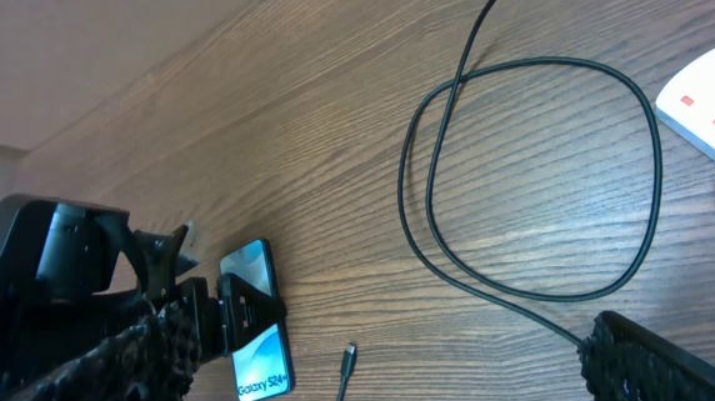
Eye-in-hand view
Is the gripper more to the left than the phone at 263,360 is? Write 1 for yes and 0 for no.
0
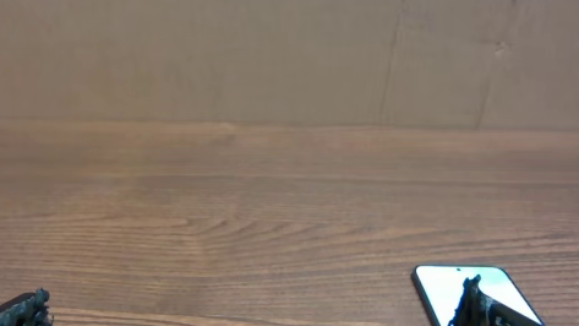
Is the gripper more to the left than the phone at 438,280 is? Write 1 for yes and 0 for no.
1
